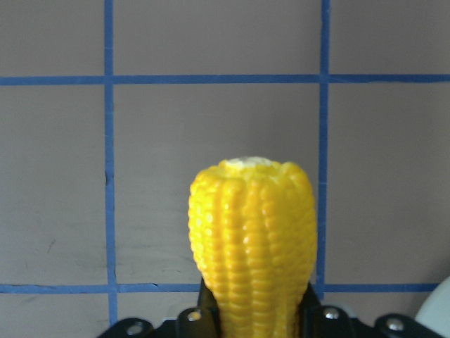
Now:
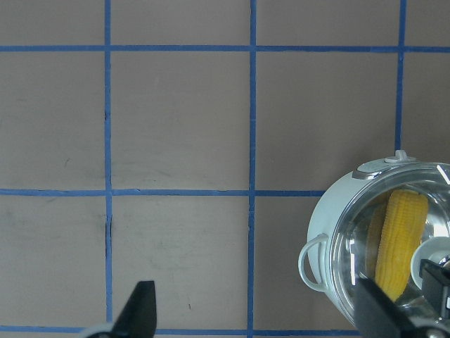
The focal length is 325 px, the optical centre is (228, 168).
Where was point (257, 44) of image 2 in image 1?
[331, 72]
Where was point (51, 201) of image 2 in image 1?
[30, 301]
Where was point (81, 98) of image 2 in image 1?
[71, 154]
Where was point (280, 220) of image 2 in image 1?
hidden
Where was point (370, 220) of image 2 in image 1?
out of view
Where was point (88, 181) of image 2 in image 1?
[83, 272]
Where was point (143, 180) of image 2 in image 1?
[163, 271]
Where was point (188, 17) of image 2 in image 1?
[227, 33]
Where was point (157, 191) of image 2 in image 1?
[183, 286]
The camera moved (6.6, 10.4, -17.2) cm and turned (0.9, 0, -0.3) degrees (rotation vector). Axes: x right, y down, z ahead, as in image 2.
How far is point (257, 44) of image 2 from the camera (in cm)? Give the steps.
In image 1: (331, 72)
Lens distortion: small
Corrected for the turn = (331, 72) rotated by (-0.9, 0, 0.3) degrees = (331, 78)
Parallax in x = 331 − 257 = 74 px
Pixels from centre = 331 − 228 = 103 px
Depth = (focal length × move right − pixels from centre × move ahead) ÷ parallax = (325 × 6.6 − 103 × (-17.2)) ÷ 74 = (2145 − (-1771.6)) ÷ 74 = 3916.6 ÷ 74 = 52.9 cm
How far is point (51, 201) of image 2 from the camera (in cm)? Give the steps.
In image 1: (30, 301)
Lens distortion: small
Corrected for the turn = (30, 301) rotated by (-0.9, 0, 0.3) degrees = (28, 306)
Parallax in y = 306 − 201 = 105 px
Pixels from centre = 306 − 168 = 138 px
Depth = (focal length × move down − pixels from centre × move ahead) ÷ parallax = (325 × 10.4 − 138 × (-17.2)) ÷ 105 = (3380 − (-2373.6)) ÷ 105 = 5753.6 ÷ 105 = 54.8 cm
